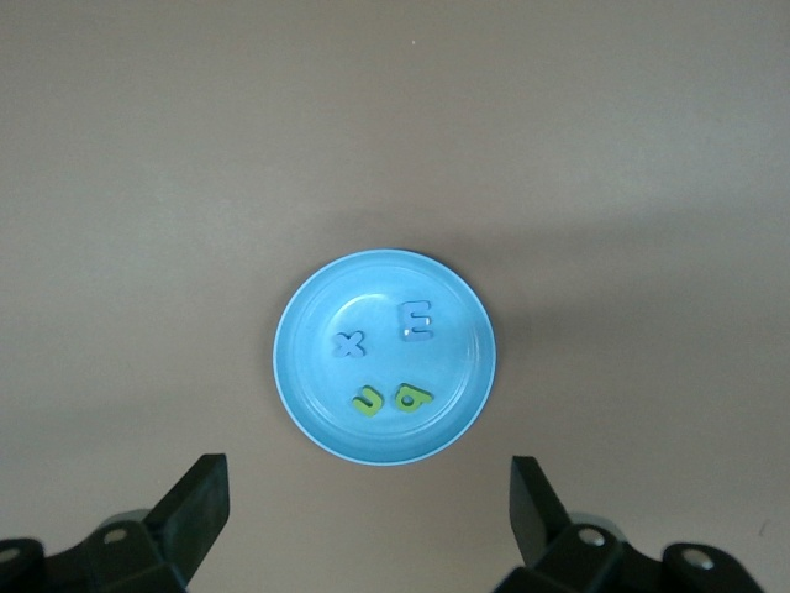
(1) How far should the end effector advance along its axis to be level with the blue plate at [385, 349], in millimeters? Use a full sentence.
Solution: To be level with the blue plate at [385, 349], the gripper must still advance 288 millimeters.
